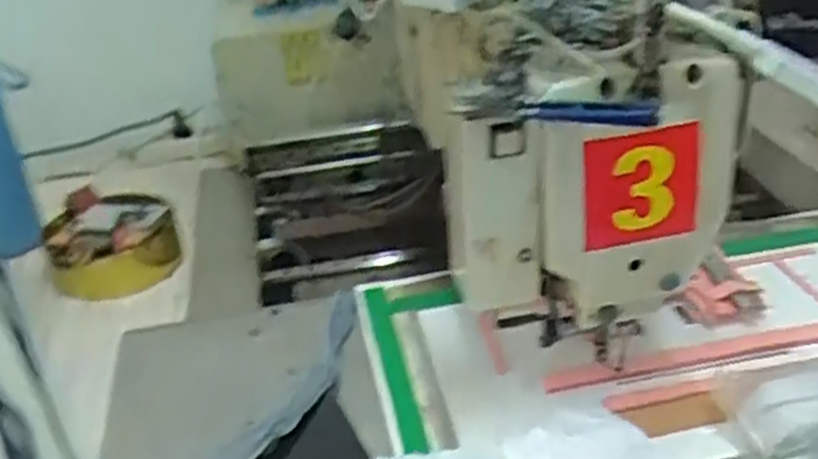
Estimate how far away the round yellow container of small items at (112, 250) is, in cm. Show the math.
Edge pixels: (43, 245), (180, 245)
Physical span ≈ 12.7 cm
Apparent span = 180 − 43 = 137 px
Focal length ≈ 830 px
Depth = focal length × physical span / apparent span = 830 × 12.7 / 137 = 76.9 cm
